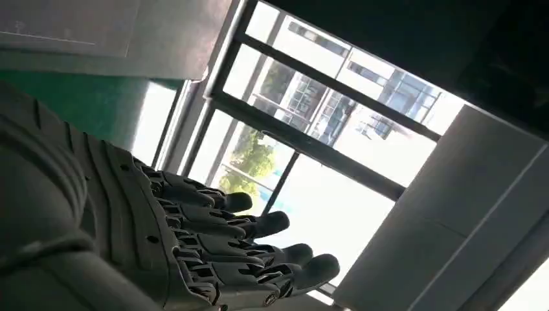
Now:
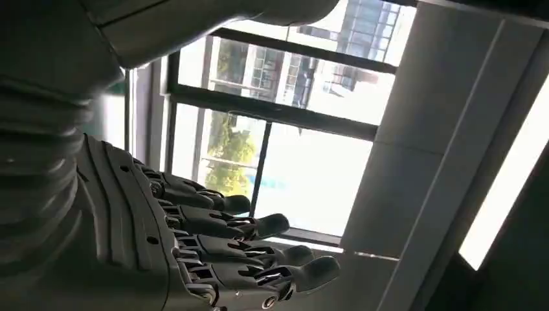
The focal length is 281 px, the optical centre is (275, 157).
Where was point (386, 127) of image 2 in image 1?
[413, 192]
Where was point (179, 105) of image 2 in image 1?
[216, 111]
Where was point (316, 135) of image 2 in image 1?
[340, 176]
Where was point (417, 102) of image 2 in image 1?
[452, 177]
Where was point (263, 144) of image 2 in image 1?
[286, 168]
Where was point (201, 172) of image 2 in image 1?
[216, 177]
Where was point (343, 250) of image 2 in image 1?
[333, 302]
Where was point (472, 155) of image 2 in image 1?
[497, 247]
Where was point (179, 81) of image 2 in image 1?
[224, 89]
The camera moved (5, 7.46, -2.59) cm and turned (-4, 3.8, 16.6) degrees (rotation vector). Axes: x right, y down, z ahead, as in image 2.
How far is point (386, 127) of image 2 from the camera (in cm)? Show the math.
Match in image 1: (413, 192)
Lens distortion: small
Corrected for the turn = (413, 192) rotated by (4, -3.8, -16.6) degrees = (392, 135)
Shift in y = 135 - 127 = 8 px, too small to triangulate
Estimated depth ≈ 273.6 cm
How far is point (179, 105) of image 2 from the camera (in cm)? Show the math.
Match in image 1: (216, 111)
Lens distortion: small
Corrected for the turn = (216, 111) rotated by (4, -3.8, -16.6) degrees = (182, 112)
Shift in y = 112 - 105 = 7 px, too small to triangulate
Estimated depth ≈ 300.7 cm
